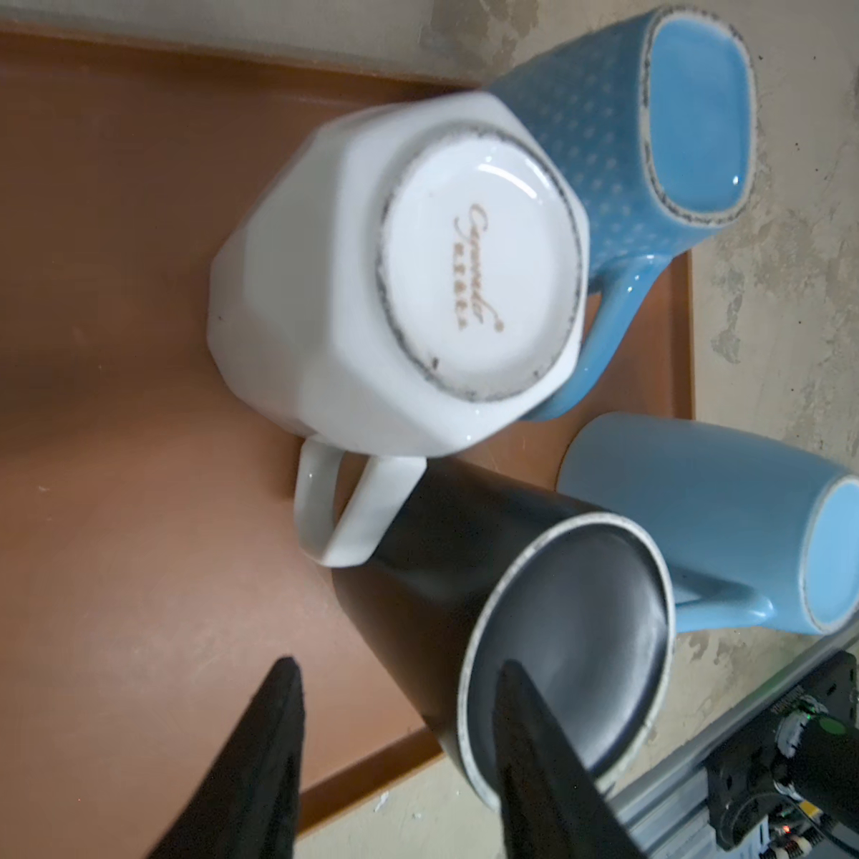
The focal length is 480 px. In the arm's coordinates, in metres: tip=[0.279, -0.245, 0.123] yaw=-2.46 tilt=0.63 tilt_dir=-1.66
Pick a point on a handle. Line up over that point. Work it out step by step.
Handle: at (338, 544)
Where the gripper would land: (285, 544)
Gap right in the picture ≈ 0.004 m
Gap up in the picture ≈ 0.014 m
Picture right, in the arm's axes = (cos(yaw), sin(yaw)) = (cos(-2.46), sin(-2.46)) = (-0.777, -0.630)
Picture up, in the arm's axes = (-sin(yaw), cos(yaw)) = (0.630, -0.777)
Move = gap right × picture right + gap up × picture up = 0.004 × (-0.777, -0.630) + 0.014 × (0.630, -0.777) = (0.006, -0.013) m
Goal = tip + move = (0.279, -0.245) + (0.006, -0.013) = (0.285, -0.258) m
Distance to move = √(0.006² + (-0.013)²) = 0.014 m
Lined up before moving (within 0.02 m)? 0.014 < 0.02, so yes
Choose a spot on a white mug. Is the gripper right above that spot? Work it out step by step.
White mug: at (396, 293)
Where the gripper would land: (285, 544)
Gap right in the picture ≈ -0.006 m, after correcting for the viewing angle (in raw pixels, the point is right of the landing spot)
Gap up in the picture ≈ 0.070 m
Picture right, in the arm's axes = (cos(yaw), sin(yaw)) = (cos(-2.46), sin(-2.46)) = (-0.777, -0.630)
Picture up, in the arm's axes = (-sin(yaw), cos(yaw)) = (0.630, -0.777)
Move = gap right × picture right + gap up × picture up = -0.006 × (-0.777, -0.630) + 0.070 × (0.630, -0.777) = (0.049, -0.051) m
Goal = tip + move = (0.279, -0.245) + (0.049, -0.051) = (0.328, -0.296) m
Distance to move = √(0.049² + (-0.051)²) = 0.071 m
Lined up (within 0.02 m)? 0.071 ≥ 0.02, so no
